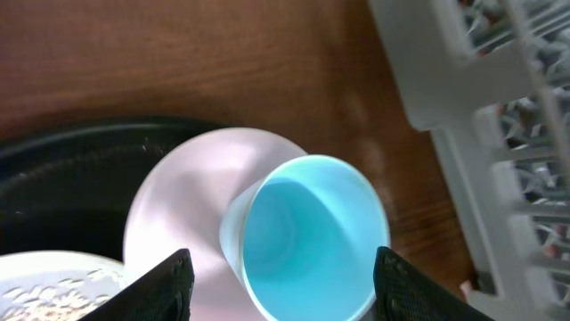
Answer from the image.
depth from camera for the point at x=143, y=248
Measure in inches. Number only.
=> 5.7
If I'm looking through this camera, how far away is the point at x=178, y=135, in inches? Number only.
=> 7.6
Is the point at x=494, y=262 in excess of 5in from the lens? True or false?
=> true
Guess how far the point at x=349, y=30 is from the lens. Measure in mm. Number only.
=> 260
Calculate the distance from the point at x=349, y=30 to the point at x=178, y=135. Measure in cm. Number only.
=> 17.7
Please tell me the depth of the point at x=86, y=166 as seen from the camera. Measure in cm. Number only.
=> 18.4
